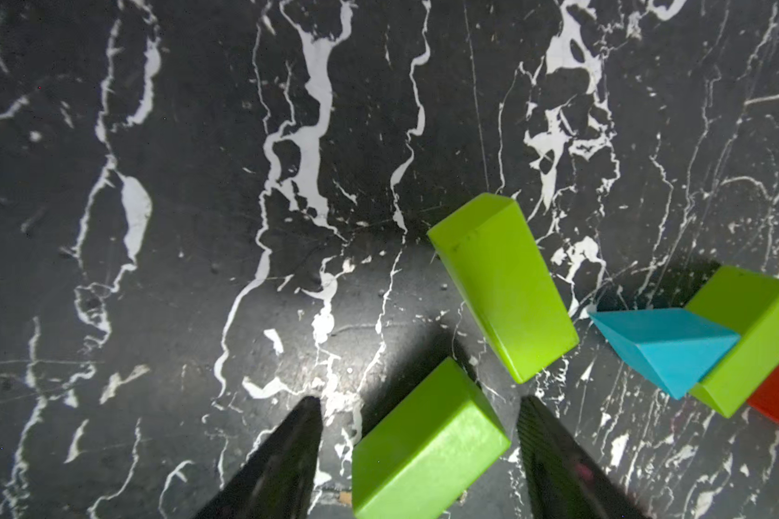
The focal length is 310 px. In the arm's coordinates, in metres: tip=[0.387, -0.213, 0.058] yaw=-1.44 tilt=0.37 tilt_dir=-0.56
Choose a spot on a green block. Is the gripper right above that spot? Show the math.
Green block: at (439, 439)
Going straight down, the gripper lands at: (399, 343)
Gap right in the picture ≈ 0.009 m
Gap up in the picture ≈ -0.020 m
Picture right, in the arm's axes = (cos(yaw), sin(yaw)) = (cos(-1.44), sin(-1.44)) = (0.130, -0.991)
Picture up, in the arm's axes = (-sin(yaw), cos(yaw)) = (0.991, 0.130)
Move = gap right × picture right + gap up × picture up = 0.009 × (0.130, -0.991) + (-0.020) × (0.991, 0.130) = (-0.019, -0.012) m
New position = tip + move = (0.387, -0.213) + (-0.019, -0.012) = (0.368, -0.225) m
Distance to move = √((-0.019)² + (-0.012)²) = 0.022 m
Lined up (within 0.02 m)? 0.022 ≥ 0.02, so no
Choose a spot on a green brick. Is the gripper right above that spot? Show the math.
Green brick: at (749, 302)
Going straight down, the gripper lands at: (399, 343)
Gap right in the picture ≈ 0.158 m
Gap up in the picture ≈ 0.013 m
Picture right, in the arm's axes = (cos(yaw), sin(yaw)) = (cos(-1.44), sin(-1.44)) = (0.130, -0.991)
Picture up, in the arm's axes = (-sin(yaw), cos(yaw)) = (0.991, 0.130)
Move = gap right × picture right + gap up × picture up = 0.158 × (0.130, -0.991) + 0.013 × (0.991, 0.130) = (0.033, -0.155) m
New position = tip + move = (0.387, -0.213) + (0.033, -0.155) = (0.420, -0.368) m
Distance to move = √(0.033² + (-0.155)²) = 0.158 m
Lined up (within 0.02 m)? 0.158 ≥ 0.02, so no
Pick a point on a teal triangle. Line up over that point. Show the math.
Teal triangle: at (671, 344)
Going straight down, the gripper lands at: (399, 343)
Gap right in the picture ≈ 0.108 m
Gap up in the picture ≈ 0.003 m
Picture right, in the arm's axes = (cos(yaw), sin(yaw)) = (cos(-1.44), sin(-1.44)) = (0.130, -0.991)
Picture up, in the arm's axes = (-sin(yaw), cos(yaw)) = (0.991, 0.130)
Move = gap right × picture right + gap up × picture up = 0.108 × (0.130, -0.991) + 0.003 × (0.991, 0.130) = (0.017, -0.107) m
New position = tip + move = (0.387, -0.213) + (0.017, -0.107) = (0.404, -0.320) m
Distance to move = √(0.017² + (-0.107)²) = 0.108 m
Lined up already (within 0.02 m)? 0.108 ≥ 0.02, so no
